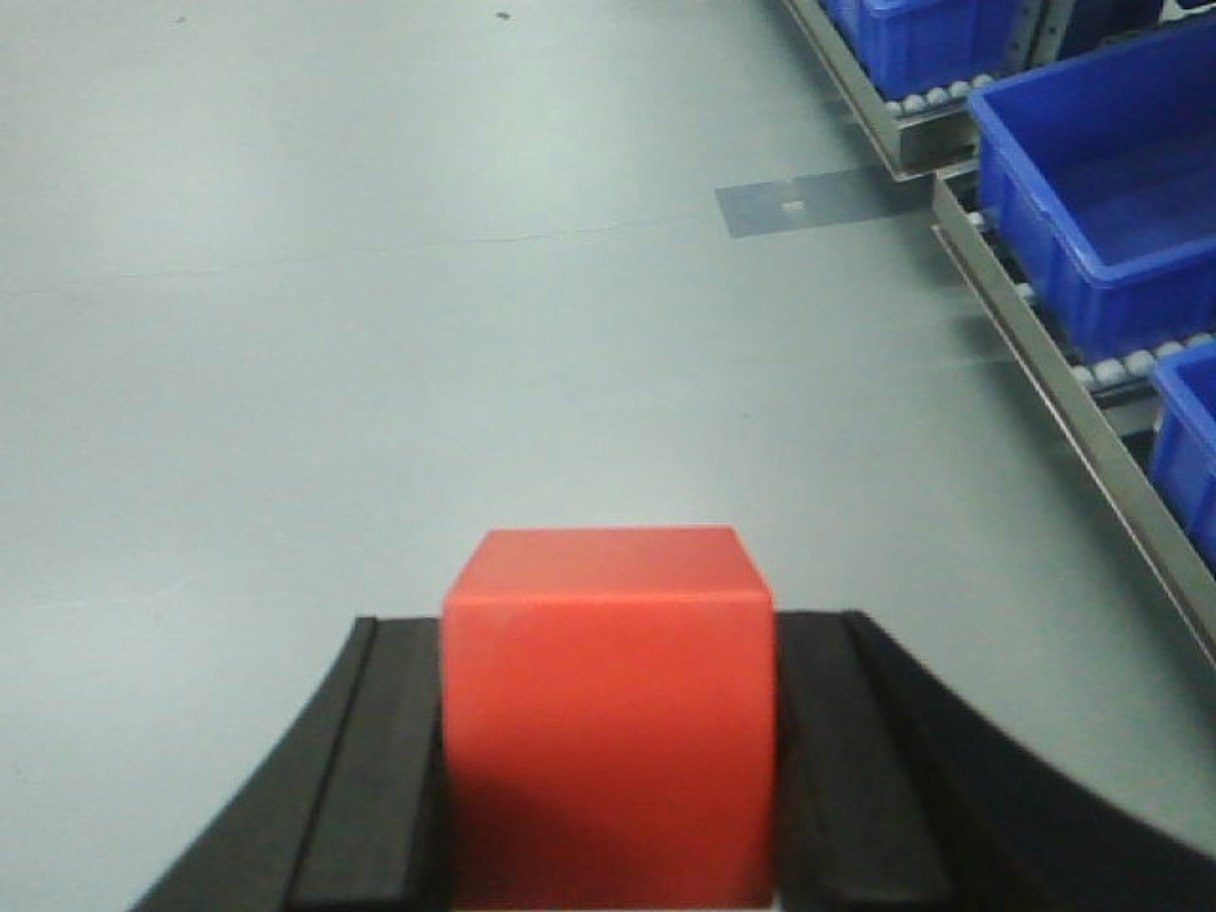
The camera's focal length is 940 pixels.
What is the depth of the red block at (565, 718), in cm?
9.4
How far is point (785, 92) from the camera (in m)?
1.868
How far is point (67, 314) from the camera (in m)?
1.537
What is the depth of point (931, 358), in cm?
146.1
